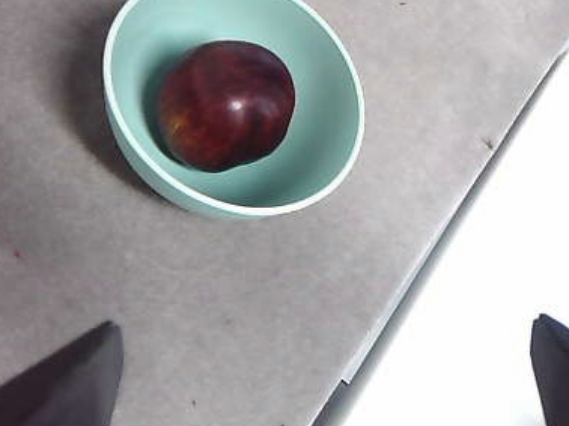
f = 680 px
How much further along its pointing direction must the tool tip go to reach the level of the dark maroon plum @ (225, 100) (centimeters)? 17.7 cm
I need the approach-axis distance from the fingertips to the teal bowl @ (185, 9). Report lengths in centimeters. 23.0 cm
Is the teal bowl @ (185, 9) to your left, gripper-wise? yep
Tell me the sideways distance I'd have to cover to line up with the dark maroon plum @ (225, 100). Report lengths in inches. left: 1.8 in
